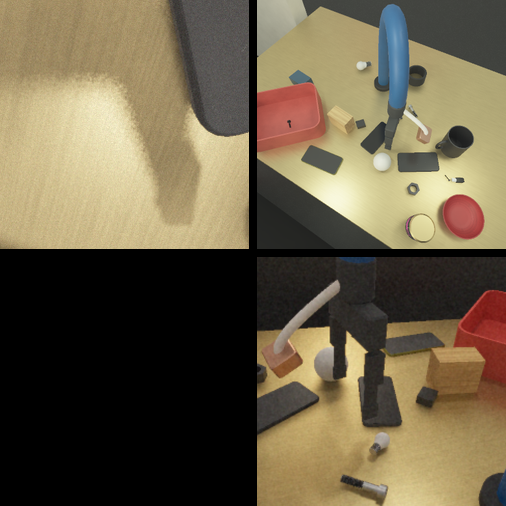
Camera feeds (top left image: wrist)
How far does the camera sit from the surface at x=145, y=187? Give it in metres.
0.152 metres

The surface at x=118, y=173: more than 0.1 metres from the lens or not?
yes

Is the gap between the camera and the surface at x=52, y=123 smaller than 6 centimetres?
no

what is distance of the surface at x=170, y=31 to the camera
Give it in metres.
0.129 metres

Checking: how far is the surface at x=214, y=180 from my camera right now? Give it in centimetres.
15.4 centimetres

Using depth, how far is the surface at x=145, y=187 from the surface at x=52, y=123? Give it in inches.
1.5 inches

